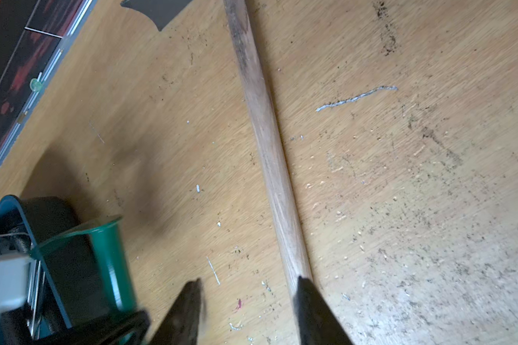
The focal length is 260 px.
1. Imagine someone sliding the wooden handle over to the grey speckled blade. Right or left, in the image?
left
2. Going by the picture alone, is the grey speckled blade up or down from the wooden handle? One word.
up
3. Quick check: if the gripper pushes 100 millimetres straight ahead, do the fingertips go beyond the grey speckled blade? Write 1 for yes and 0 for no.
0
